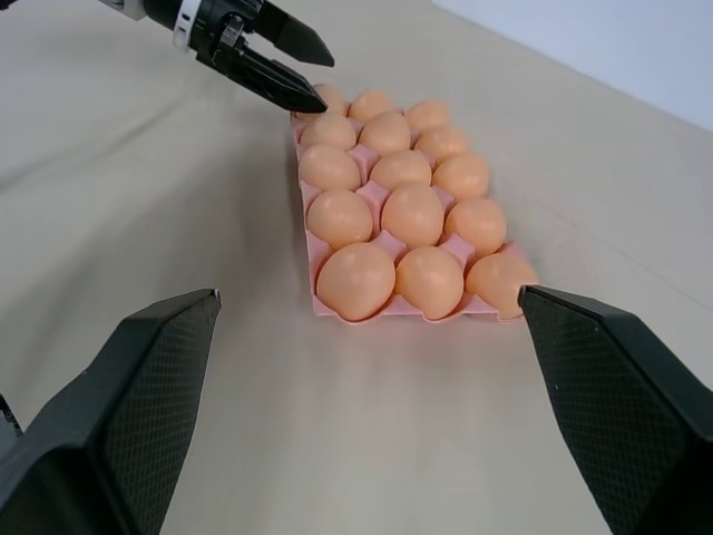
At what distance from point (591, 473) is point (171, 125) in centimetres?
39.7

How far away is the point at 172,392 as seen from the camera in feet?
0.244

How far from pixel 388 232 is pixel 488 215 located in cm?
7.0

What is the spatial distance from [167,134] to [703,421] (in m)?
0.397

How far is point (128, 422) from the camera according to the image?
6.1cm

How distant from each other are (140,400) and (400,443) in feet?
0.594

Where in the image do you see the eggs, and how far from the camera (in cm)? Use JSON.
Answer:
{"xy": [413, 215], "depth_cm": 28.5}

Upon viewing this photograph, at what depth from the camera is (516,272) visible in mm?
273

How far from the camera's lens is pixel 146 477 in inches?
2.55

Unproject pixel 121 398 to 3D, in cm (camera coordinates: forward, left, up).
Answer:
(6.0, 3.1, -1.8)

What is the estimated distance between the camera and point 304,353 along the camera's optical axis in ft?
0.826

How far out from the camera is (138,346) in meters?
0.069

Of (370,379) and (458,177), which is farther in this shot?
(458,177)

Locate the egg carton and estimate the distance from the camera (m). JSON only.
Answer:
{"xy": [315, 292], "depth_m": 0.252}

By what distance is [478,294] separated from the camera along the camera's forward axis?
268 mm

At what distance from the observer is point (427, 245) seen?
11.39 inches

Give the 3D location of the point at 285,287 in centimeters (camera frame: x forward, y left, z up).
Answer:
(28.3, 4.1, -1.3)

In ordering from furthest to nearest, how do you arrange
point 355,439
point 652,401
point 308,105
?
1. point 308,105
2. point 355,439
3. point 652,401

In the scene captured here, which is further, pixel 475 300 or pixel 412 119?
pixel 412 119
